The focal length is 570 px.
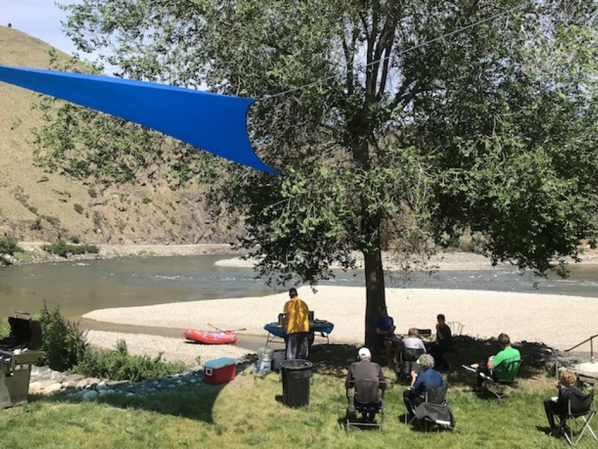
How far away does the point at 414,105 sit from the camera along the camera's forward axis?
925cm

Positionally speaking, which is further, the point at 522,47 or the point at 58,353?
the point at 58,353

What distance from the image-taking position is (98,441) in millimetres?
5392

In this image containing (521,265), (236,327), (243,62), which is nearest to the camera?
(243,62)

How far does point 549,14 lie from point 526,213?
11.6ft

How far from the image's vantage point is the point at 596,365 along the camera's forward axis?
9.70 meters

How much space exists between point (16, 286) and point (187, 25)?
104 feet

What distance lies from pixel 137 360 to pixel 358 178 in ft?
20.1

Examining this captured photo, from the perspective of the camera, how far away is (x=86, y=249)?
63932 millimetres

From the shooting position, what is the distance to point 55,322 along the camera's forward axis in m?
11.9

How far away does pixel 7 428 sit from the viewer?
5.41 meters

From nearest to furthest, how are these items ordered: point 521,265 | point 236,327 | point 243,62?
point 243,62 < point 521,265 < point 236,327

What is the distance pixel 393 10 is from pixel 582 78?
2903 mm

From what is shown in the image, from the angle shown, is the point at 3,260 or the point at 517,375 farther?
the point at 3,260

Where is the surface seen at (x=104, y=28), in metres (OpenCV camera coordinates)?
(-3.22, -3.24, 9.35)

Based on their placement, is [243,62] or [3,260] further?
[3,260]

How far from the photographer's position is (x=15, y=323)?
22.6 ft

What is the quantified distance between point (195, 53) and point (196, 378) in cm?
495

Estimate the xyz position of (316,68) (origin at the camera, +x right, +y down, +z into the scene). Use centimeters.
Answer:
(26, -226, 825)

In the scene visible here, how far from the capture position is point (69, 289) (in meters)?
34.7

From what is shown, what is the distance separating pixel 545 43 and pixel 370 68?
8.41 feet

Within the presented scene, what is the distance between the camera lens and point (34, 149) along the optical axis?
918 centimetres

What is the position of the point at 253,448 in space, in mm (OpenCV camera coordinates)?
(-465, 2264, 5744)
